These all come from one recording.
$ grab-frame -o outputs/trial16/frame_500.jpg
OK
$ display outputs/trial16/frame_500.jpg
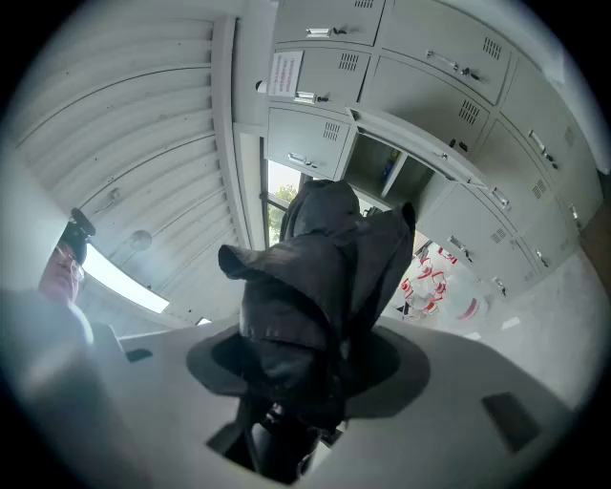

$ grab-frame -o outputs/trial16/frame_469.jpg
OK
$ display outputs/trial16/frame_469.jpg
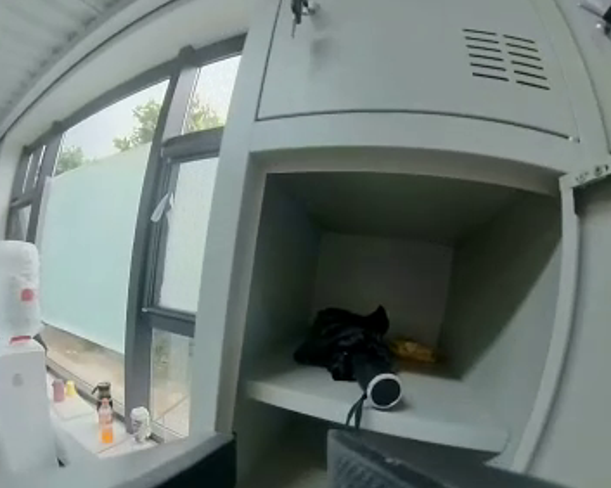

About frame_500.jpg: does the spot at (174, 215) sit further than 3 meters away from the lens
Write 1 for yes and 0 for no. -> 0
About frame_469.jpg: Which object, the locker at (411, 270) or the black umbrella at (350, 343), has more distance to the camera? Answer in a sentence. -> The locker sits farther back.
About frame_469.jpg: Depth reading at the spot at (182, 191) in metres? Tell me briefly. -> 1.19 meters.
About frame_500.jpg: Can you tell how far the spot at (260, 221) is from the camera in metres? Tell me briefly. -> Looks like 2.52 meters.
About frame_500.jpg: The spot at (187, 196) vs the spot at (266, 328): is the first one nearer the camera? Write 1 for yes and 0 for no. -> 0
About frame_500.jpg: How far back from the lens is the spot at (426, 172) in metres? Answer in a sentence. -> That's 0.68 meters.
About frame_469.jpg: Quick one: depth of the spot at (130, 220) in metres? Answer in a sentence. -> The depth is 1.30 meters.
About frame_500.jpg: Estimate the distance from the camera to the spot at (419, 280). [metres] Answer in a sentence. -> The spot at (419, 280) sits about 0.98 meters away.
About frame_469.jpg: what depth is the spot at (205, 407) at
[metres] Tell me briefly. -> Close to 0.19 meters.
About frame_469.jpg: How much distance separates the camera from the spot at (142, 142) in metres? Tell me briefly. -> Approximately 1.43 meters.
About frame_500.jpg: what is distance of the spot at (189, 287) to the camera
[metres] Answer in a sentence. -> That's 2.04 meters.
